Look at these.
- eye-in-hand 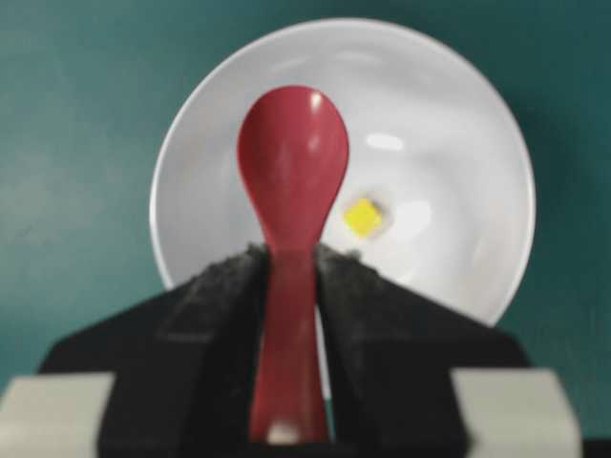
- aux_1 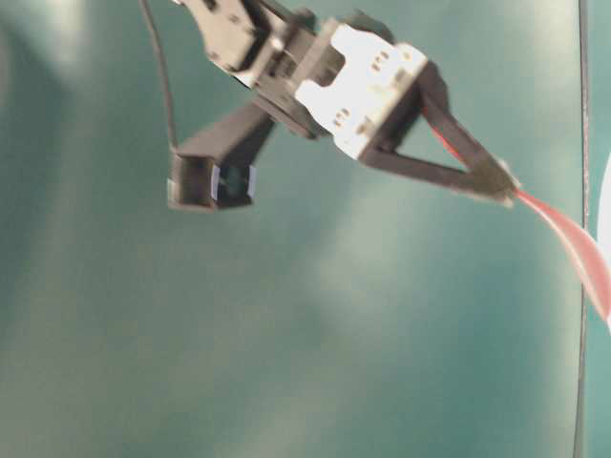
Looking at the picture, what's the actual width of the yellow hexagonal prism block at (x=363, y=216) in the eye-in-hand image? 1.8 cm
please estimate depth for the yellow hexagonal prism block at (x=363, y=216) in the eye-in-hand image 29.4 cm
